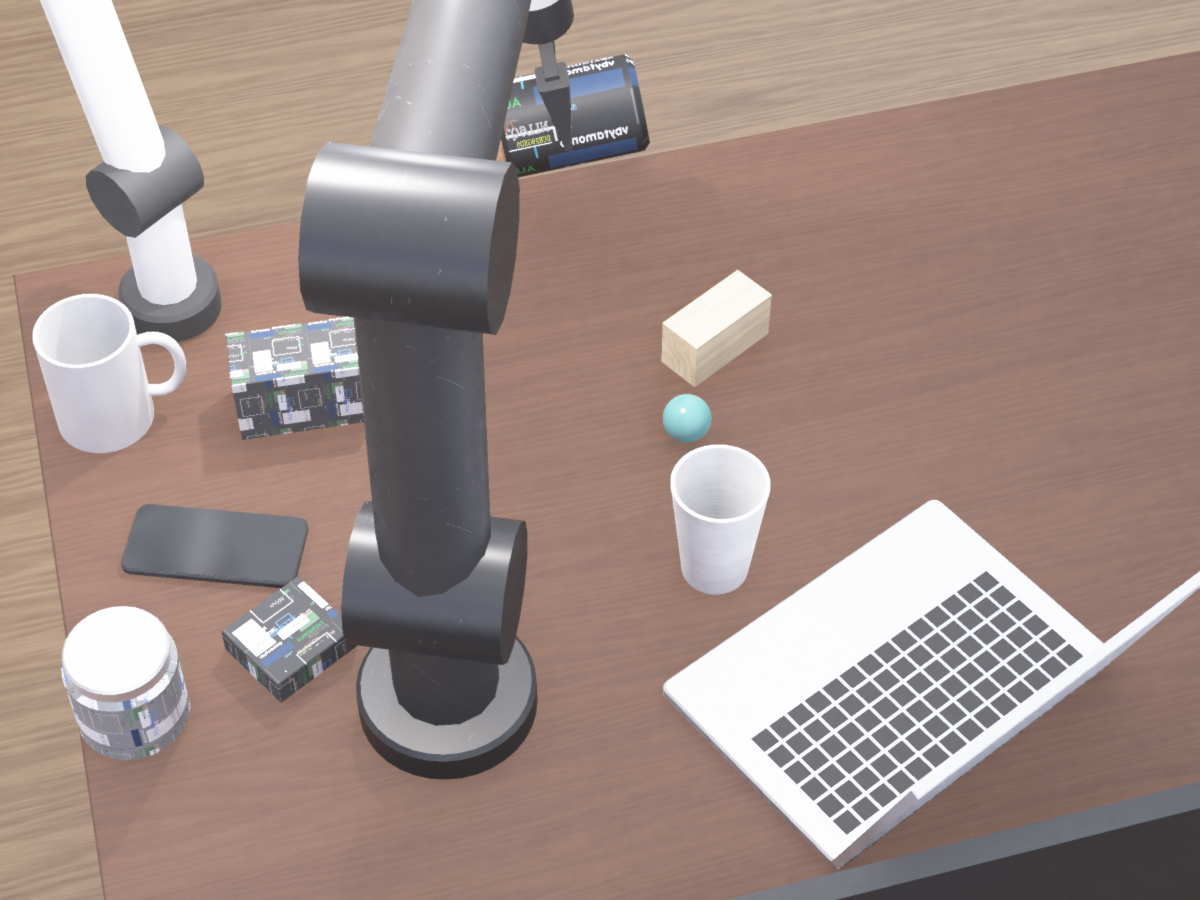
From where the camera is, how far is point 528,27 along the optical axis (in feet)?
6.11

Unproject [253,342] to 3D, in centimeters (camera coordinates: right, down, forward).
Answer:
(-30.4, -9.4, 193.3)

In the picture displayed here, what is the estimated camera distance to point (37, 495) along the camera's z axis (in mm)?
2869

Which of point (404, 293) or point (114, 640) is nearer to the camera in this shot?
point (404, 293)

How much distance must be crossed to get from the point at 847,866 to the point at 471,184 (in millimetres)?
645

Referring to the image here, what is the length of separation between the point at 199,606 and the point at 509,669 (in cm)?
27.9

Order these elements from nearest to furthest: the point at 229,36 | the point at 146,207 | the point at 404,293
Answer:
1. the point at 404,293
2. the point at 146,207
3. the point at 229,36

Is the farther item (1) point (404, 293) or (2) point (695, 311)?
(2) point (695, 311)

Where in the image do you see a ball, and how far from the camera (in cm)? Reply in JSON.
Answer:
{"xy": [687, 418], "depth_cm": 192.5}

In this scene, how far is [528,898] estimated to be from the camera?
5.481 feet

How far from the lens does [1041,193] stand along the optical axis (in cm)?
215.9

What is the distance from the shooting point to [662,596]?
1.85m

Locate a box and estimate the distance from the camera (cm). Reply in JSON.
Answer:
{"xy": [287, 639], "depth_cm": 178.9}

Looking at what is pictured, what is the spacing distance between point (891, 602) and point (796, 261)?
1.348ft

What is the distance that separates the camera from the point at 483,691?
1.72 meters

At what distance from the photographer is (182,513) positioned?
6.219 feet

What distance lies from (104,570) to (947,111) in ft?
3.16

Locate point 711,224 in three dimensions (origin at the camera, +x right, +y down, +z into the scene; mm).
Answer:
(108, -218, 2132)

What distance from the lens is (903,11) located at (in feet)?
11.46
